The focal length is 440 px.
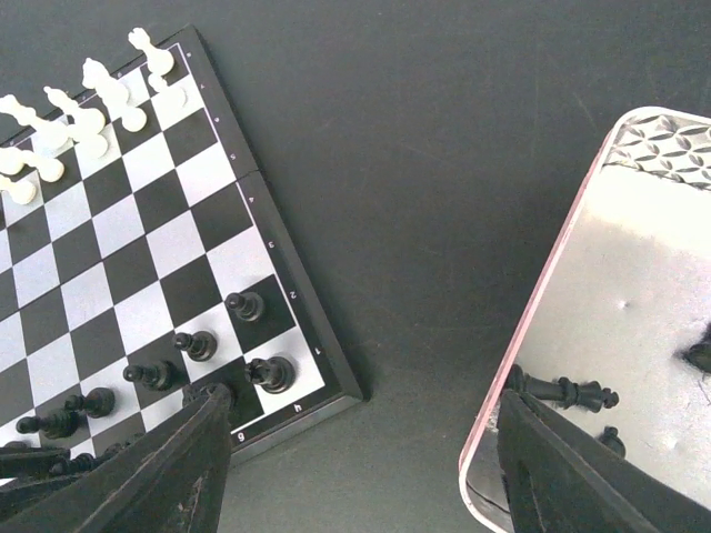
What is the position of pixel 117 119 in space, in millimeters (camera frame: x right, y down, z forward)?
(-157, -100, 290)

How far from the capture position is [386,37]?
0.899 ft

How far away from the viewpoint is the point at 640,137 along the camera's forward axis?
0.19 metres

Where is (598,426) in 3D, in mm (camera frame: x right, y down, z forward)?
(105, 68, 184)

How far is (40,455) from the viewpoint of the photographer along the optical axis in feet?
0.61

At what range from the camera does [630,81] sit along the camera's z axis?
226mm

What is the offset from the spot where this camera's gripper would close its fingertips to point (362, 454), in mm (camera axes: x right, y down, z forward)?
(3, 55, 110)

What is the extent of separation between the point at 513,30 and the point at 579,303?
16.5cm

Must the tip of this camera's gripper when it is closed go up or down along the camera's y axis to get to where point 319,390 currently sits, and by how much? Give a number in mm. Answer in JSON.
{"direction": "down", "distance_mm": 24}

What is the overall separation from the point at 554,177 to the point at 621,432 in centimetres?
12.3

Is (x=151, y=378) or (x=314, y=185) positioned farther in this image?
(x=314, y=185)

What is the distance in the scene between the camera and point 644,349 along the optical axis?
0.615 ft

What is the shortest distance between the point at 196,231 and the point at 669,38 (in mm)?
276

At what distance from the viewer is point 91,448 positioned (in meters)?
0.22

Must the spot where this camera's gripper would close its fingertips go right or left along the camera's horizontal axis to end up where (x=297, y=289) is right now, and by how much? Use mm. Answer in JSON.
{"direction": "left", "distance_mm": 30}

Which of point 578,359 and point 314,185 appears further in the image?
point 314,185

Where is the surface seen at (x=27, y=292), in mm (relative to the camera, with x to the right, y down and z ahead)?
(-201, 15, 267)

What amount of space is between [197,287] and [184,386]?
53 millimetres

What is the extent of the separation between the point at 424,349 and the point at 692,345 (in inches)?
4.47

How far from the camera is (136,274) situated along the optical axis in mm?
249

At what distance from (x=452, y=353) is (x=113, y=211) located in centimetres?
21.8

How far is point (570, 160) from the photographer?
0.727ft

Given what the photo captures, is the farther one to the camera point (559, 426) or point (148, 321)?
point (148, 321)

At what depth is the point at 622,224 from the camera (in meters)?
0.20

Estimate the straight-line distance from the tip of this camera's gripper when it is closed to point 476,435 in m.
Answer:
0.07

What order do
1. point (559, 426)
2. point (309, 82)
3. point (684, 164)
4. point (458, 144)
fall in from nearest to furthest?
1. point (559, 426)
2. point (684, 164)
3. point (458, 144)
4. point (309, 82)

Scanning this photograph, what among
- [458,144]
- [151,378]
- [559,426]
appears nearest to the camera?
[559,426]
